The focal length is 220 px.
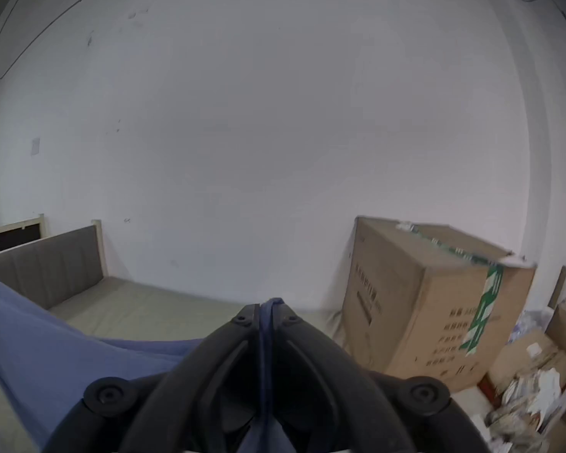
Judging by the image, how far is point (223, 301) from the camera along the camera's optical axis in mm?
1099

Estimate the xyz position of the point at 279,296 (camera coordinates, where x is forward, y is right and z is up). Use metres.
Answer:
(1.107, -0.014, -0.367)

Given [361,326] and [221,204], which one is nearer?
[361,326]

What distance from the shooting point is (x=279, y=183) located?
3.267ft

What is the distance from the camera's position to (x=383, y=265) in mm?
647

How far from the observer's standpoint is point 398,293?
513 mm

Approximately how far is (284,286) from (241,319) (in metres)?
1.033

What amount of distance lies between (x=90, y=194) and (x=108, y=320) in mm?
879

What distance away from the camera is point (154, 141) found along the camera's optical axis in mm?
981

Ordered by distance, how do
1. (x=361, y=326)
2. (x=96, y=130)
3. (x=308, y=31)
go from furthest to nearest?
(x=96, y=130), (x=308, y=31), (x=361, y=326)

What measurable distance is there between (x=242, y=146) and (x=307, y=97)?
390mm

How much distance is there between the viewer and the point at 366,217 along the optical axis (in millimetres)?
988

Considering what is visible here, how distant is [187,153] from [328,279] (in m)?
0.960

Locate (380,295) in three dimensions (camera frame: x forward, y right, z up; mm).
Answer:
(628, 311, -218)

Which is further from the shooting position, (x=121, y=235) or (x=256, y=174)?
(x=121, y=235)

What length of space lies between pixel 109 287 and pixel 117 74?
1.374 metres

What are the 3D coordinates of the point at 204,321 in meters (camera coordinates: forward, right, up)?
(0.909, -0.359, -0.446)

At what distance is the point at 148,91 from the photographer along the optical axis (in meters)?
0.919

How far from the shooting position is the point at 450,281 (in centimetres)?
40.2

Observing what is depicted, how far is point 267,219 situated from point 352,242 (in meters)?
0.428

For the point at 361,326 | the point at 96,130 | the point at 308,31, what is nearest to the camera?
the point at 361,326

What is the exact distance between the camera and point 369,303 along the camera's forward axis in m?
0.719
